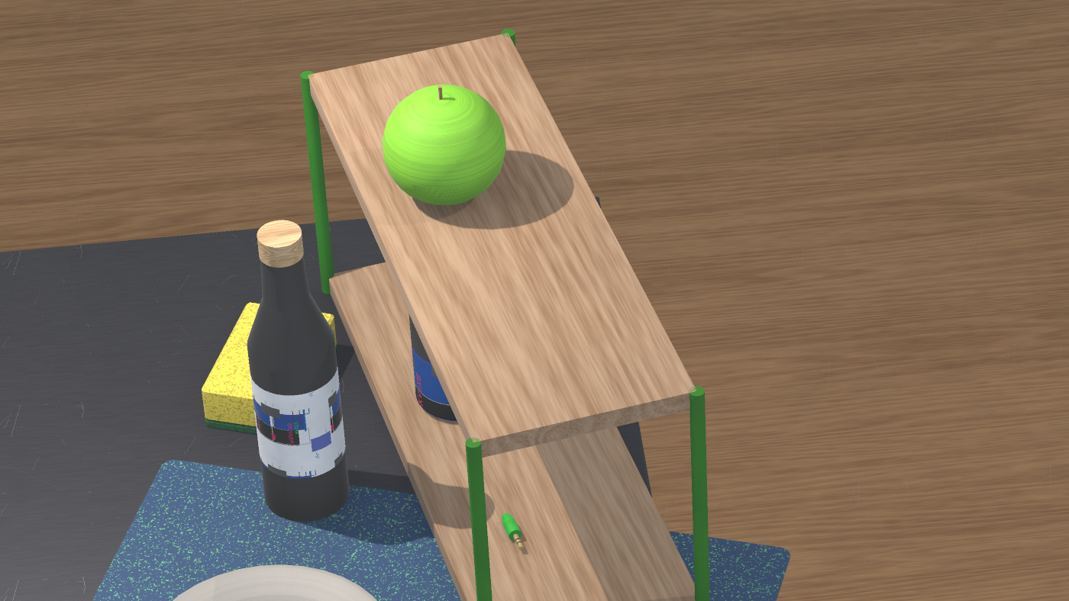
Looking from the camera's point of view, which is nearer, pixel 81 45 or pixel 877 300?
pixel 877 300

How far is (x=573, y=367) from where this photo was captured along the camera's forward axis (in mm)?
2616

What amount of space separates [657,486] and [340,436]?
1450 mm

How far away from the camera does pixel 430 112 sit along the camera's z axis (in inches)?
106.85

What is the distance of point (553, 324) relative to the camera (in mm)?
2651

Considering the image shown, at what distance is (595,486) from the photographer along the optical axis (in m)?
2.80

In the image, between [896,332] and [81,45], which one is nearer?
[896,332]

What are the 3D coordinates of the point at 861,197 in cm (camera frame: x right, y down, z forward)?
(37.2, -11.7, 457.9)

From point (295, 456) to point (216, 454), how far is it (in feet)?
0.38

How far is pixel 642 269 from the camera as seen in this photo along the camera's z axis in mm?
4494

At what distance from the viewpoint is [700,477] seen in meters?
2.63

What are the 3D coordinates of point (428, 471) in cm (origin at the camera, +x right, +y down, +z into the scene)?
(-7.4, 12.0, 282.0)

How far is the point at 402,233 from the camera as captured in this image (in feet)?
8.97

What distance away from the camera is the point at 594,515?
2777mm

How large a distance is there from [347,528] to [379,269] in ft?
0.90

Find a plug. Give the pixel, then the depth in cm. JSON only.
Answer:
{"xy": [511, 529], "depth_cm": 275.5}

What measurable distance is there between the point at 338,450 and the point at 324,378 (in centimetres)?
7.0

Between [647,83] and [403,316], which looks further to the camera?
[647,83]
